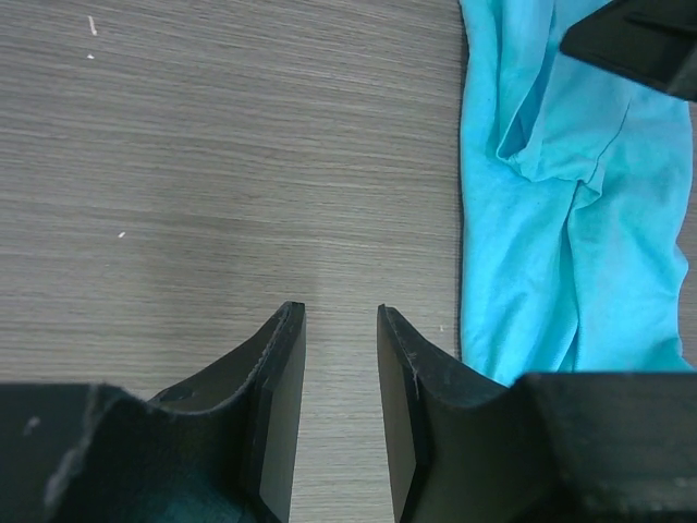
Seen from the camera, the surface at (x=267, y=415) lies at a depth of 8 cm.
Straight-line distance, the surface at (x=80, y=454) to the surface at (x=472, y=233): 27 cm.
distance from the surface at (x=343, y=105) to the surface at (x=12, y=180) is roughly 19 cm
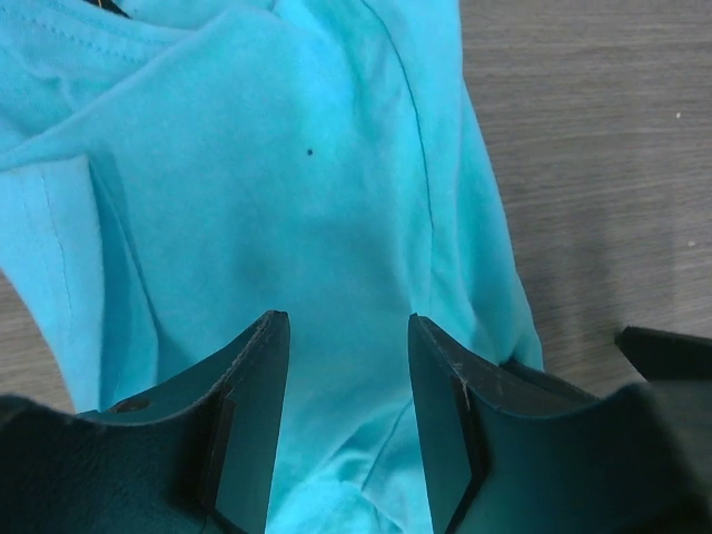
Seen from the camera, the surface at (x=549, y=367) lies at a depth of 20 cm.
Straight-line distance, the surface at (x=118, y=65) to the surface at (x=336, y=43): 7 cm.
distance from the surface at (x=545, y=134) to the surface at (x=340, y=371) is roughly 14 cm
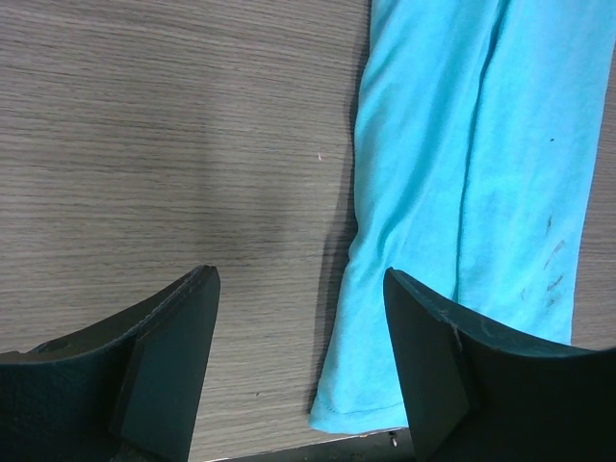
Seen from the camera, the surface at (x=227, y=166) lies at a depth of 19 cm.
Straight-line distance, the surface at (x=227, y=166) to the surface at (x=348, y=277): 9 cm.
distance from the surface at (x=38, y=229) to the surface at (x=39, y=382) is roughly 15 cm
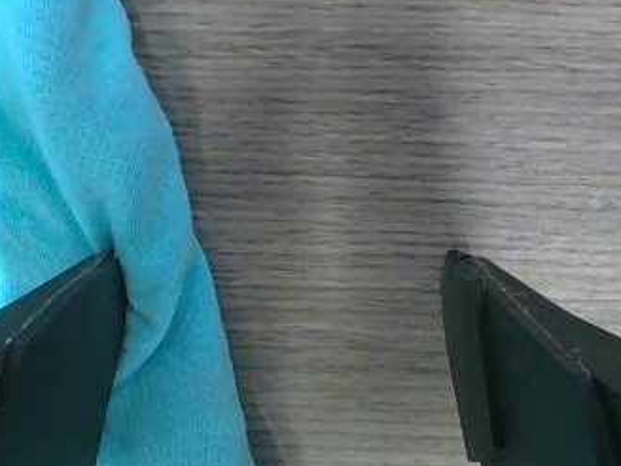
Seen from the camera, the surface at (x=440, y=190) lies at a depth of 15 cm.
Straight-line distance, the surface at (x=36, y=410) to the surface at (x=565, y=177): 10 cm.
distance from the surface at (x=440, y=190) to the surface at (x=203, y=250) is roughly 5 cm
